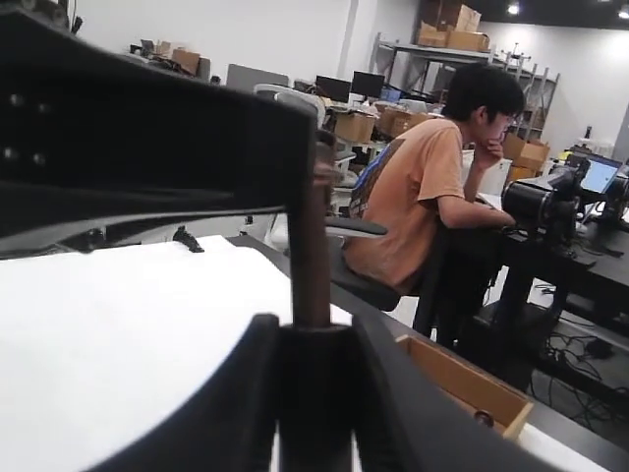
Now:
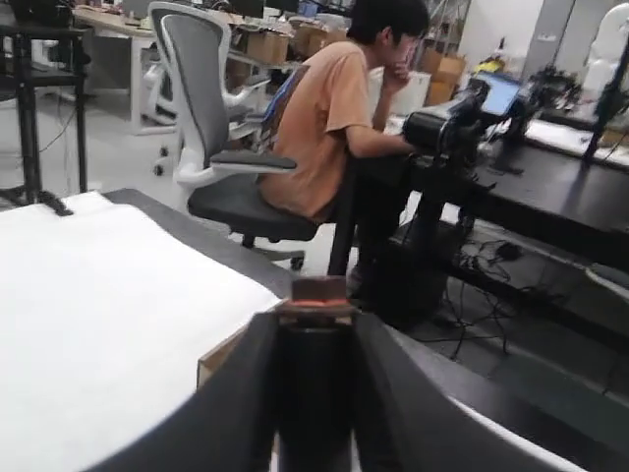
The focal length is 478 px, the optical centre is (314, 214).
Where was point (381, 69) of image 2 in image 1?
[473, 146]
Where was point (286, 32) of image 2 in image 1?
[373, 114]
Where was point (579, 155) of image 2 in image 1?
out of view
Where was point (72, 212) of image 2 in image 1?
[202, 250]
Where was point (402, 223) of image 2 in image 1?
[486, 303]
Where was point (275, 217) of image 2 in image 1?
[358, 283]
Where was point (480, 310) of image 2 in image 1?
[569, 409]
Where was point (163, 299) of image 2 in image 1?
hidden
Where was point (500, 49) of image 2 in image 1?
[586, 138]
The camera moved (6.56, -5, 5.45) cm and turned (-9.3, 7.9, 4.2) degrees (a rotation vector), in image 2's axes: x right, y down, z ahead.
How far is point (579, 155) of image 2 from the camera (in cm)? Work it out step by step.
In image 1: out of view, so can't triangulate
Depth by eye: about 184.8 cm
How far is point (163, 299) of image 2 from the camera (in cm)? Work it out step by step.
In image 1: hidden, so can't triangulate
Depth by eye: about 59.0 cm
